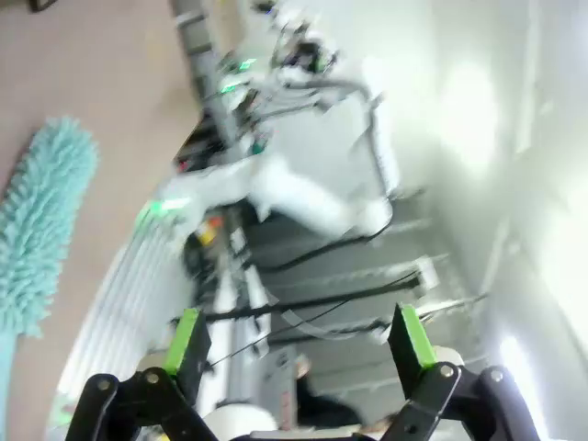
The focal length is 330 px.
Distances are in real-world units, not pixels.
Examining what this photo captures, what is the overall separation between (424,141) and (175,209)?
3488 mm

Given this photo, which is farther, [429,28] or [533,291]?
[429,28]

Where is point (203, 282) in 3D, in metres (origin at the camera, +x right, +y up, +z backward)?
(-0.329, -0.206, -1.168)

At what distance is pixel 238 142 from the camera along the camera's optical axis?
2062 mm

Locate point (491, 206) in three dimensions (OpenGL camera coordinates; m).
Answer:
(1.688, 0.165, -2.506)

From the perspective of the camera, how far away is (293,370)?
110.3cm

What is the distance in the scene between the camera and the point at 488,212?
2593mm

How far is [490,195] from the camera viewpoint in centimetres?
251.7

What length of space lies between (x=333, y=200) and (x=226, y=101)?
118.5 cm

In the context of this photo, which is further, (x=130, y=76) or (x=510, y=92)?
(x=510, y=92)

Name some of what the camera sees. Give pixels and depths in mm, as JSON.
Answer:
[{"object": "duster", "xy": [38, 231], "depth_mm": 316}]

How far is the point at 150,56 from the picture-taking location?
0.70 metres

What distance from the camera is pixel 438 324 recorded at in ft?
9.32

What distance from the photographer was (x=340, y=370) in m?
2.70

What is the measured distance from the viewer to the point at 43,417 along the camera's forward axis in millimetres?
276

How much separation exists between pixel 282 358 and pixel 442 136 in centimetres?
312.0

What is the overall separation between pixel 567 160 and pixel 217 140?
7.088 feet

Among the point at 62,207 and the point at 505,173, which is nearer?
the point at 62,207
